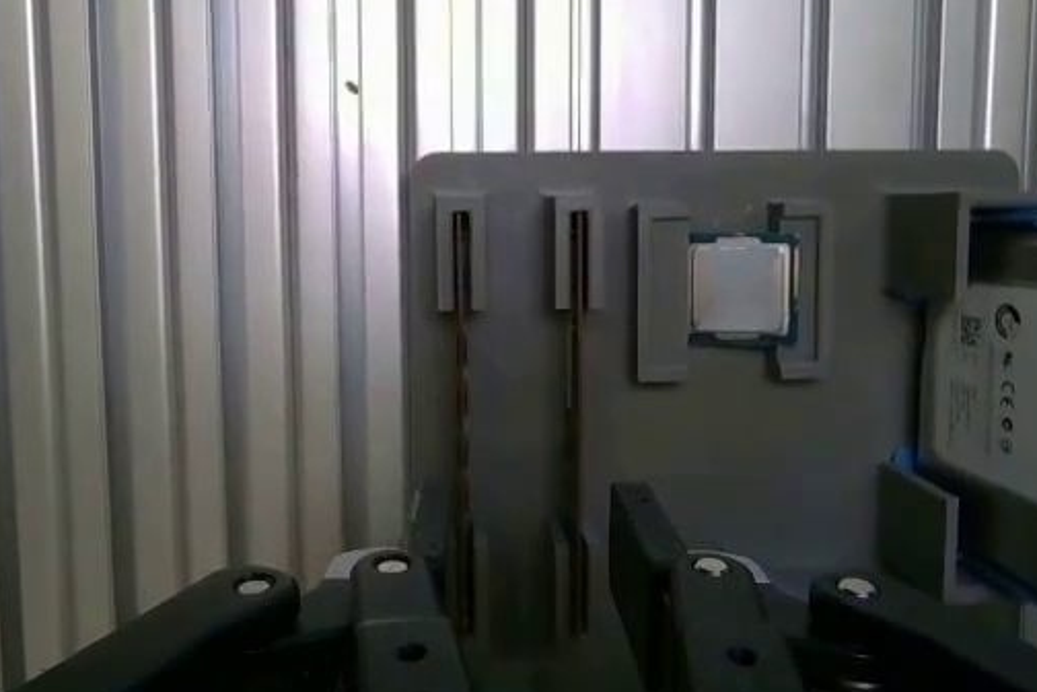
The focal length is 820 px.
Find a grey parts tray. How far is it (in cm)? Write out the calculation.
Location: (758, 445)
Endpoints: (410, 404), (914, 404)
Size in pixels = 914 - 410 = 504 px
Real size ≈ 17.2 cm
Depth = focal length × real size / size in pixels = 820 × 17.2 / 504 = 28.0 cm
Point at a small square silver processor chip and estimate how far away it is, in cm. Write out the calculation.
Location: (741, 274)
Endpoints: (690, 287), (793, 287)
Size in pixels = 793 - 690 = 103 px
Real size ≈ 3.2 cm
Depth = focal length × real size / size in pixels = 820 × 3.2 / 103 = 25.5 cm
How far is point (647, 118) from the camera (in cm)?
27.3
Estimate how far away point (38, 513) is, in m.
0.277
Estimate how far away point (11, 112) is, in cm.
26.5
